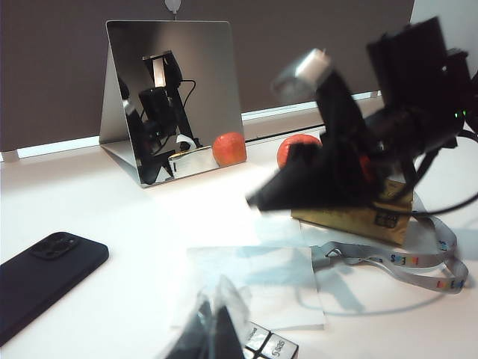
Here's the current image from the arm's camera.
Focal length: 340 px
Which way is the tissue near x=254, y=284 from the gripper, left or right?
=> That's right.
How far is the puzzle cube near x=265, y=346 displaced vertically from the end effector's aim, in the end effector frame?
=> Offset is 110 millimeters down.
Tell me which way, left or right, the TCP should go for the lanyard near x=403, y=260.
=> The lanyard near x=403, y=260? right.
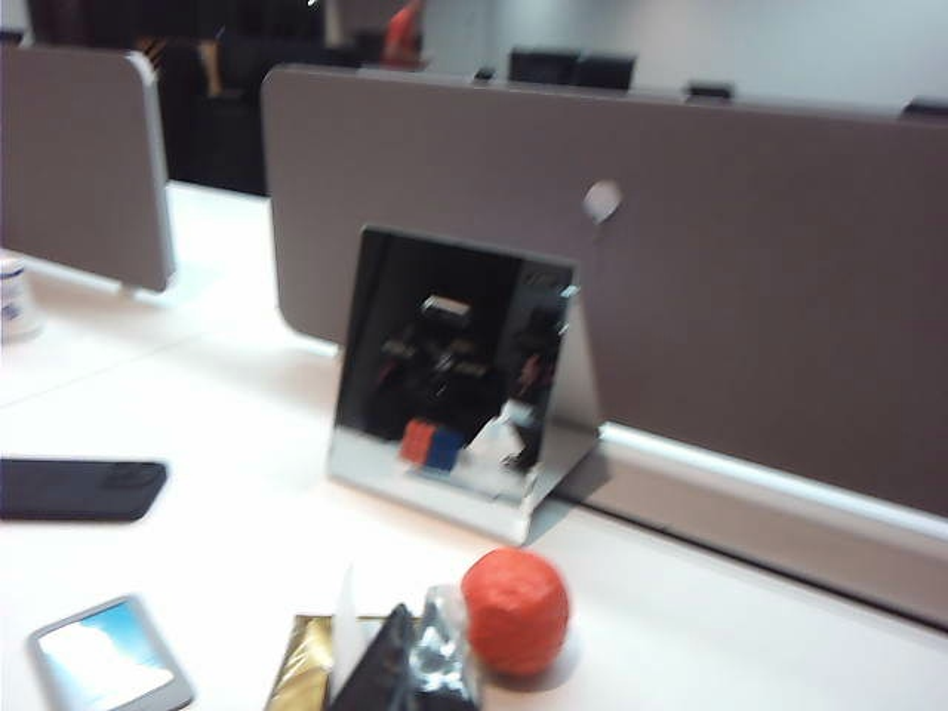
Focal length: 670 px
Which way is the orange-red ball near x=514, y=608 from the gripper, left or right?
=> That's right.
